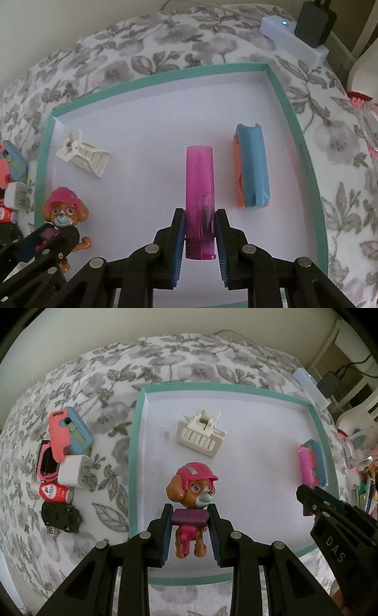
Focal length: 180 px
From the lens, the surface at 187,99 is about 20.5 centimetres away.
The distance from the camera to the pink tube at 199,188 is 12.0 centimetres.
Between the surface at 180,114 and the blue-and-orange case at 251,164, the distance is 10.3 centimetres.
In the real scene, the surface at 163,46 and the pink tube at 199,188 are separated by 24.1 centimetres, point to point.
